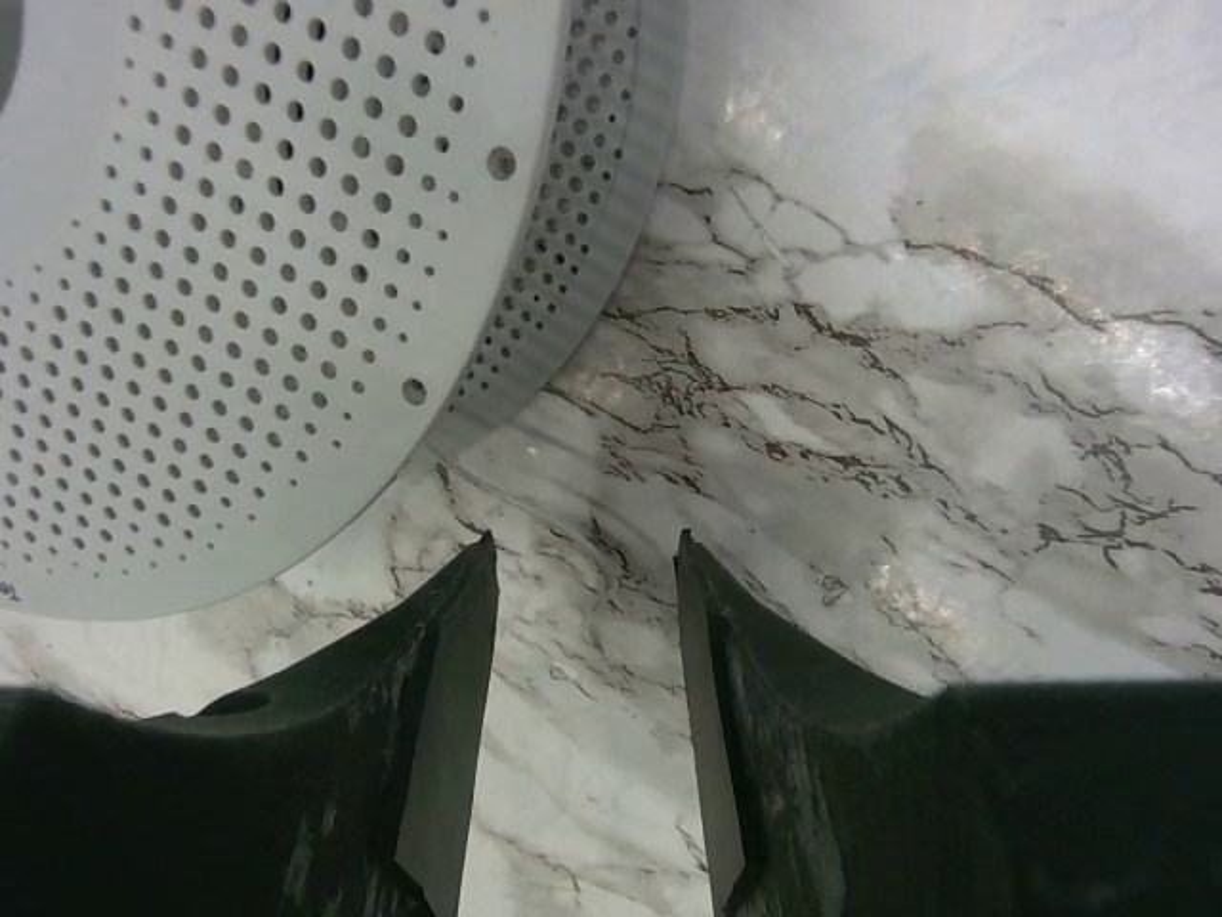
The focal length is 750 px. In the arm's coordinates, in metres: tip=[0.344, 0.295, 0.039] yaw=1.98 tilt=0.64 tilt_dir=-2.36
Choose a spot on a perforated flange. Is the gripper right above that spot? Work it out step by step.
Perforated flange: pixel (625, 42)
Spot straight below the gripper: (613, 525)
Error right in the image ≈ 0.005 m
Error up in the image ≈ 0.096 m
Image right, in the arm's axes = (cos(yaw), sin(yaw)) = (cos(1.98), sin(1.98)) = (-0.398, 0.917)
Image up, in the arm's axes = (-sin(yaw), cos(yaw)) = (-0.917, -0.398)
Move = error right × image right + error up × image up = 0.005 × (-0.398, 0.917) + 0.096 × (-0.917, -0.398) = (-0.090, -0.034) m
Target = tip + move = (0.344, 0.295) + (-0.090, -0.034) = (0.254, 0.261) m
Length of the move = √((-0.090)² + (-0.034)²) = 0.096 m
Lined up (within 0.02 m)? 0.096 ≥ 0.02, so no
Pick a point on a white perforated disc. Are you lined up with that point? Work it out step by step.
White perforated disc: pixel (264, 199)
Spot straight below the gripper: (613, 525)
Error right in the image ≈ -0.025 m
Error up in the image ≈ 0.066 m
Image right, in the arm's axes = (cos(yaw), sin(yaw)) = (cos(1.98), sin(1.98)) = (-0.398, 0.917)
Image up, in the arm's axes = (-sin(yaw), cos(yaw)) = (-0.917, -0.398)
Move = error right × image right + error up × image up = -0.025 × (-0.398, 0.917) + 0.066 × (-0.917, -0.398) = (-0.051, -0.049) m
Target = tip + move = (0.344, 0.295) + (-0.051, -0.049) = (0.293, 0.246) m
Length of the move = √((-0.051)² + (-0.049)²) = 0.071 m
Lined up (within 0.02 m)? 0.071 ≥ 0.02, so no
